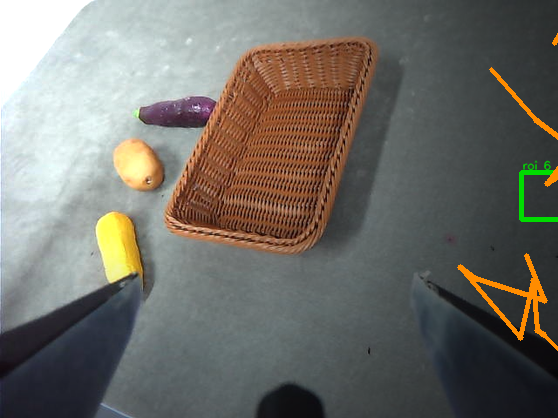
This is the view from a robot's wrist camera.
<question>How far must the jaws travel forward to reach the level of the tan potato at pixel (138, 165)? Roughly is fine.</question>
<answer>15in</answer>
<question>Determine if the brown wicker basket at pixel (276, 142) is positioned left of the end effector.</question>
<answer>yes</answer>
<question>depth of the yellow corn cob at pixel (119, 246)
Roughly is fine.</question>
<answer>19in</answer>
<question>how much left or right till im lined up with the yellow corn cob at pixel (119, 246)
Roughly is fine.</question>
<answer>left by 8in</answer>
